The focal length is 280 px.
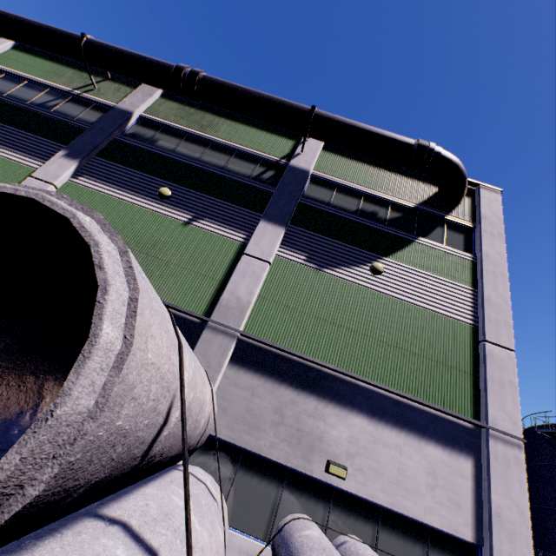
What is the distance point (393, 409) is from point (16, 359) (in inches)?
311

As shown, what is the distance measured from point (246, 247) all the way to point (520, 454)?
30.8 feet

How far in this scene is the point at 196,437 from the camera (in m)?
4.51

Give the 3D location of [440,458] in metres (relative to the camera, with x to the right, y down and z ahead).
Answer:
(4.13, 4.57, 7.05)

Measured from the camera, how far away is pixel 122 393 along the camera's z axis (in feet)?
4.75

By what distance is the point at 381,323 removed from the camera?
867 centimetres

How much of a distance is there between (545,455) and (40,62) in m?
43.9

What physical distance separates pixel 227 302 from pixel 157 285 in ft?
7.33

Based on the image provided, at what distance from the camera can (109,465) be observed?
169cm

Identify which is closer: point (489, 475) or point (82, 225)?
point (82, 225)

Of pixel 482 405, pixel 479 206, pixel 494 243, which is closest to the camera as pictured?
pixel 482 405

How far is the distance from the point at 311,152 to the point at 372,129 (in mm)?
2562

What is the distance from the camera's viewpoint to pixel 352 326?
28.0 ft

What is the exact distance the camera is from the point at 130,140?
11406mm

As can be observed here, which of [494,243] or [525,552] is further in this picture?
[494,243]

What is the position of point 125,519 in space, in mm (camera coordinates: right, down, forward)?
(-1214, 1926, 2213)

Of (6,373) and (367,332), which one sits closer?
(6,373)

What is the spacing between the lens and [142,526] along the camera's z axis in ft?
7.44

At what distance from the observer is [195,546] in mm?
2703

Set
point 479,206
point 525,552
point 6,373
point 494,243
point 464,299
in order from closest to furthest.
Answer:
1. point 6,373
2. point 525,552
3. point 464,299
4. point 494,243
5. point 479,206

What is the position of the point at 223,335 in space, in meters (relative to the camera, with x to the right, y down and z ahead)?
(-1.51, 1.61, 7.73)

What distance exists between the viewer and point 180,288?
8.48 m

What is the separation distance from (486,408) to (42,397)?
32.1 ft
